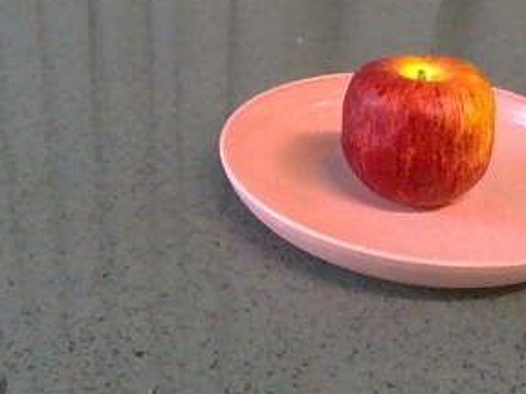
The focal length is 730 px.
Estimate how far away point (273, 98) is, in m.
0.415
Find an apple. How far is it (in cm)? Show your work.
Location: (416, 112)
Edges: (341, 126), (493, 135)
Apparent size = sqrt((493 - 341)^2 + (135 - 126)^2) = 152 px
Real size: about 6.7 cm
Distance from the camera = focal length * real size / apparent size = 730 * 6.7 / 152 = 32.2 cm
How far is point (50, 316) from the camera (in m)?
0.288
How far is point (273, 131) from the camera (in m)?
0.403
